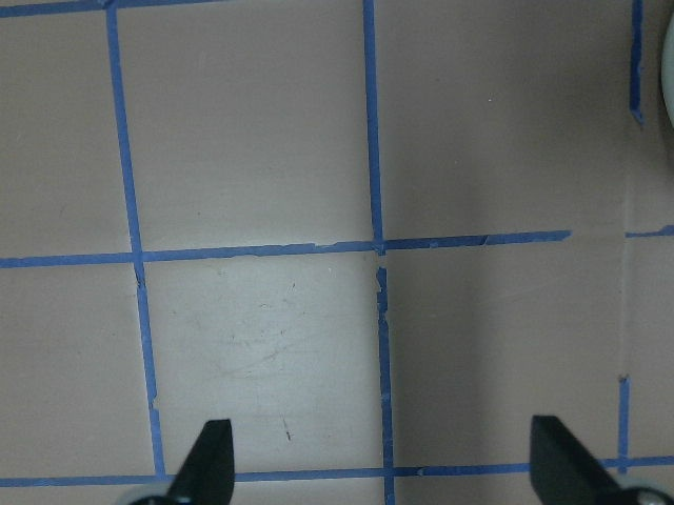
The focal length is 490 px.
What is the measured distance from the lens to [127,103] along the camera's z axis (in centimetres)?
46.5

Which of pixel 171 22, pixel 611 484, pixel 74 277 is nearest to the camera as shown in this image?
pixel 611 484

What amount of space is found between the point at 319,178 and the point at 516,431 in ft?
1.076

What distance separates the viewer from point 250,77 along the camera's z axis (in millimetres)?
459

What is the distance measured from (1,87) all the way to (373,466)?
52.8 cm

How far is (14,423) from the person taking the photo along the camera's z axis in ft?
1.686

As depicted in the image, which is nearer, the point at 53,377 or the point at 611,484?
the point at 611,484

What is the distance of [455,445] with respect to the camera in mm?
505

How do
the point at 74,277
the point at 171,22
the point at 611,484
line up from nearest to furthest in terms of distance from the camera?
the point at 611,484
the point at 171,22
the point at 74,277

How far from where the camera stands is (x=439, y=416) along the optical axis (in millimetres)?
502

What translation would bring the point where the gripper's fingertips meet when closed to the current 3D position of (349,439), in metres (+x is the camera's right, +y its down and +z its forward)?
(-0.004, 0.137, 0.347)

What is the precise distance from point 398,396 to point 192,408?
0.215 metres

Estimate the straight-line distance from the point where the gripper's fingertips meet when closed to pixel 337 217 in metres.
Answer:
0.328

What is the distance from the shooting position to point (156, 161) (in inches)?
18.59

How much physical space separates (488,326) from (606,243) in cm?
13.9

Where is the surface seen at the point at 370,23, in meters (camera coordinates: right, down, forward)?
(0.026, -0.211, 0.450)

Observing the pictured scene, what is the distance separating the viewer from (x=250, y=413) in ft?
1.659

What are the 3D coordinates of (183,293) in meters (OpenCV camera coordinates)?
(-0.159, 0.042, 0.490)

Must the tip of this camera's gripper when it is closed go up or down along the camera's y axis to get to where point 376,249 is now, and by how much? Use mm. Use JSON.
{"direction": "up", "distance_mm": 60}

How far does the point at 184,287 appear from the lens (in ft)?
1.604

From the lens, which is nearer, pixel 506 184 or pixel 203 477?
pixel 203 477

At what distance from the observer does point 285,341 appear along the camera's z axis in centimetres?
49.4

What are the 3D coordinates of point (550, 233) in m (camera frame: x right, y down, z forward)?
(0.202, -0.018, 0.472)

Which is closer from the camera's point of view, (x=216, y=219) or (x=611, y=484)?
(x=611, y=484)

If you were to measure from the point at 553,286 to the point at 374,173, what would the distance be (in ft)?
0.684

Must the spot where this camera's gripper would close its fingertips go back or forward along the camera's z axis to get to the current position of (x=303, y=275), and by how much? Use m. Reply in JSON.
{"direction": "forward", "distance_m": 0.324}

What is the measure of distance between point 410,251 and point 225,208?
0.186 metres
